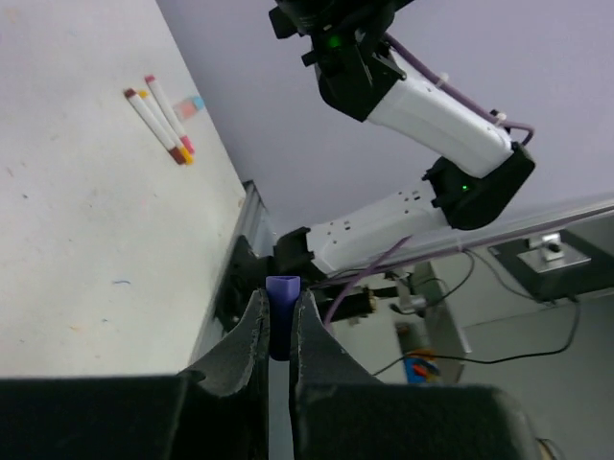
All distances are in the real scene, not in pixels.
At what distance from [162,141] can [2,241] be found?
0.924ft

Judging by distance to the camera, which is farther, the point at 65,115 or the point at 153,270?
the point at 153,270

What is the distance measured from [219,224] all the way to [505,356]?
9.454 feet

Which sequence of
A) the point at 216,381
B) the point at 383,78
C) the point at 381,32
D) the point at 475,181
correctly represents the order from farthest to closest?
1. the point at 475,181
2. the point at 383,78
3. the point at 381,32
4. the point at 216,381

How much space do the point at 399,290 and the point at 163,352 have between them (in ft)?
2.464

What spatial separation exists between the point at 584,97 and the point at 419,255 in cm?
43.9

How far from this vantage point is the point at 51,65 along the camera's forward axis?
1.138ft

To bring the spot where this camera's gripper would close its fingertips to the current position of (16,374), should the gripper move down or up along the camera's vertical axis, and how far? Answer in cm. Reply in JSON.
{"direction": "down", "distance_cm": 7.0}

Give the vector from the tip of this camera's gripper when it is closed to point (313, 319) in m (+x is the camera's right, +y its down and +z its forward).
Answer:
(0.008, 0.001, -0.038)

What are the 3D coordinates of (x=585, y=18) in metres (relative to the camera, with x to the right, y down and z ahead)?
(0.472, -0.371, 0.641)

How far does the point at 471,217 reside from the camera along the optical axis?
474 mm

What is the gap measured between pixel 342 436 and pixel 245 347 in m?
0.063

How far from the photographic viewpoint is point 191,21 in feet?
2.186

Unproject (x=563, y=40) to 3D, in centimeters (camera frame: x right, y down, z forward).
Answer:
(44.7, -34.3, 65.9)

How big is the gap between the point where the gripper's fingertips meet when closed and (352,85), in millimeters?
237

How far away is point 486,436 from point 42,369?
322 mm

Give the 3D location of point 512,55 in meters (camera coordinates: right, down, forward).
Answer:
(0.363, -0.324, 0.672)

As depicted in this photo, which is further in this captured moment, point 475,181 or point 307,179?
point 307,179

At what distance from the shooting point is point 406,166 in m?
0.822

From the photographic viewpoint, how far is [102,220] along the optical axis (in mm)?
360

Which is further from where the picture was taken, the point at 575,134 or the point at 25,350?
the point at 575,134

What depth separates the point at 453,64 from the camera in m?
0.682

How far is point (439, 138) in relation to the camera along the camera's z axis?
15.40 inches

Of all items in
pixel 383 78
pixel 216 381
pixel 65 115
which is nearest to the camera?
pixel 216 381

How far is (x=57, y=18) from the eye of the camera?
1.221 ft

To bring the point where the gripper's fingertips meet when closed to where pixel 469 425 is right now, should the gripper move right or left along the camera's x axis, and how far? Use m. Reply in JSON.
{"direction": "right", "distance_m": 0.022}

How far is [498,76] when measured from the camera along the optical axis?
0.692 meters
